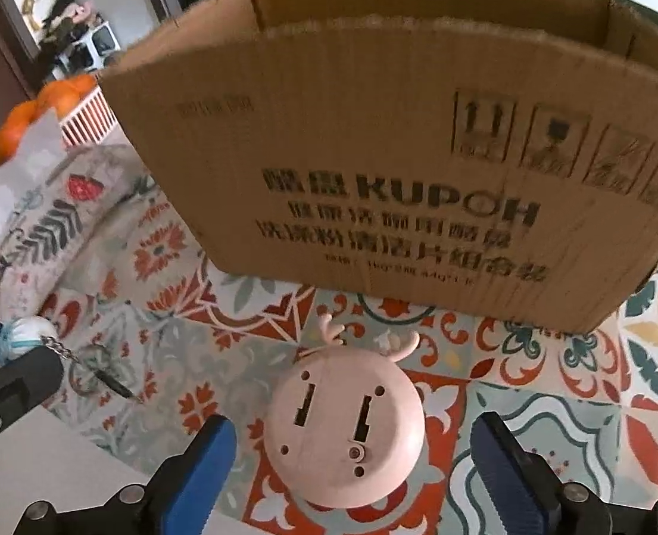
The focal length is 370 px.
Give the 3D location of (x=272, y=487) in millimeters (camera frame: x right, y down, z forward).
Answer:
(-30, 107, 156)

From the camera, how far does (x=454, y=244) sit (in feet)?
0.476

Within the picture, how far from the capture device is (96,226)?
30.1cm

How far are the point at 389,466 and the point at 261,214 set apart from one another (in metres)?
0.122

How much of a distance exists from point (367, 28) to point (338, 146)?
0.046 meters

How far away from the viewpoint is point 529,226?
4.72 inches

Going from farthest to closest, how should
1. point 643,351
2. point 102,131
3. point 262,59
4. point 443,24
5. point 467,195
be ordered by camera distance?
point 102,131, point 643,351, point 467,195, point 262,59, point 443,24

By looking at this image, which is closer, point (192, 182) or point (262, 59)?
point (262, 59)

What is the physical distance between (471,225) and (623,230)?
6.0 centimetres

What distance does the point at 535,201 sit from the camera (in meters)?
0.110

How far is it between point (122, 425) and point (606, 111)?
0.901 feet

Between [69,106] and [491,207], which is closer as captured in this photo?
[491,207]

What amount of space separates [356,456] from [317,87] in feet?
0.429

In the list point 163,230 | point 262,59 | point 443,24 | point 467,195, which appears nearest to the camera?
point 443,24

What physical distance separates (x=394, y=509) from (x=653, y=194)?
16.8 cm

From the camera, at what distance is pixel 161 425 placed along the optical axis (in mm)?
185

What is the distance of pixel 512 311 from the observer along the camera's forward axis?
17.1 centimetres

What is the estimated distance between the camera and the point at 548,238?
0.121m

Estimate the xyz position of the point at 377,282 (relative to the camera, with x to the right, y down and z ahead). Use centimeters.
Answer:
(2.6, 0.8, 19.2)

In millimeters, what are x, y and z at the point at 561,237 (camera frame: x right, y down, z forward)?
(86, -14, 117)

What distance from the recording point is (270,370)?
0.193m

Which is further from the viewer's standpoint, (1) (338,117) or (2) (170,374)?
(2) (170,374)

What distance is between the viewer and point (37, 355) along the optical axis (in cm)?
9.8
